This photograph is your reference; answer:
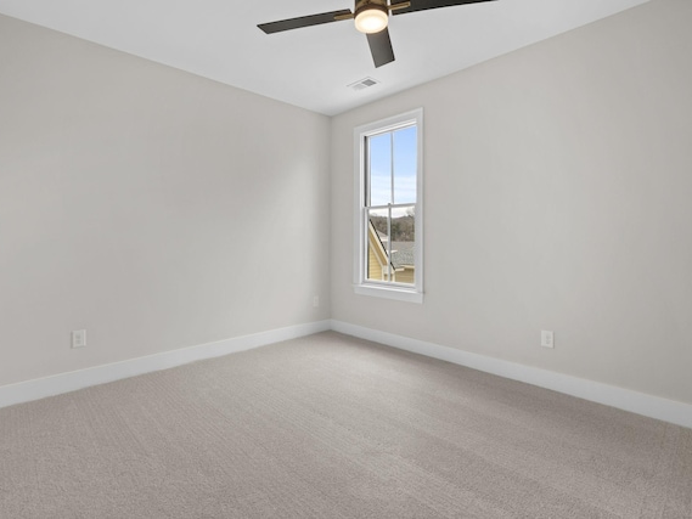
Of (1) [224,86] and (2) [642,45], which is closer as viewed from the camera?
(2) [642,45]

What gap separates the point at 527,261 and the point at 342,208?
2245 millimetres

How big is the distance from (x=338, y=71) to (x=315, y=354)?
8.75 ft

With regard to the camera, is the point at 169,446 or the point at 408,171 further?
the point at 408,171

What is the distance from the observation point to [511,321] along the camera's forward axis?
10.9 ft

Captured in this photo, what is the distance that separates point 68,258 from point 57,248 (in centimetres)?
10

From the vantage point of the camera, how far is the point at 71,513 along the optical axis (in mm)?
1604

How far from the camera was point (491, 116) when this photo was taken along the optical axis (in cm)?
339

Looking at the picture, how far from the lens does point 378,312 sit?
436 centimetres

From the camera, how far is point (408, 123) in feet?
13.3

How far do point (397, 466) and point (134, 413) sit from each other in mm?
1731

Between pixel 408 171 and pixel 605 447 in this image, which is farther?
pixel 408 171

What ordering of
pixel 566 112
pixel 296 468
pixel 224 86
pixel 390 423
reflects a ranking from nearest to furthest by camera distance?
pixel 296 468
pixel 390 423
pixel 566 112
pixel 224 86

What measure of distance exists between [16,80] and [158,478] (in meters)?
2.78

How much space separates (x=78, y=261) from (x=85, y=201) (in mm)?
471

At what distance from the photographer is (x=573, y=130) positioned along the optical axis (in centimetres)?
294

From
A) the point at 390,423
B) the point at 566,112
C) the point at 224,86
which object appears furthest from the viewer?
the point at 224,86

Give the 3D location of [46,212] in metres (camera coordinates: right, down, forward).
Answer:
(-2.18, -0.34, 2.78)

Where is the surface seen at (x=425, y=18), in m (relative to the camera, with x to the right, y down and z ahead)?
(0.54, -1.65, 2.72)

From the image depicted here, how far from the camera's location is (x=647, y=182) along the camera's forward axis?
2636mm

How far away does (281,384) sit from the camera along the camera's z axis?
10.1 ft

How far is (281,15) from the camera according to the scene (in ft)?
8.69

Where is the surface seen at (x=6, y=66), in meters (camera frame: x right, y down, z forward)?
(-2.32, -1.32, 2.60)
